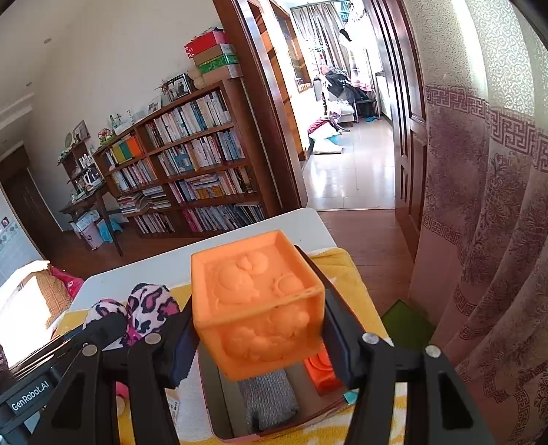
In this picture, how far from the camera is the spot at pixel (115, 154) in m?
1.69
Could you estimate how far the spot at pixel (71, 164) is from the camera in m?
1.95
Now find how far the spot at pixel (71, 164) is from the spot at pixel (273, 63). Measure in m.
2.72
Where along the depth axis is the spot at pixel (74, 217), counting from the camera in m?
2.27
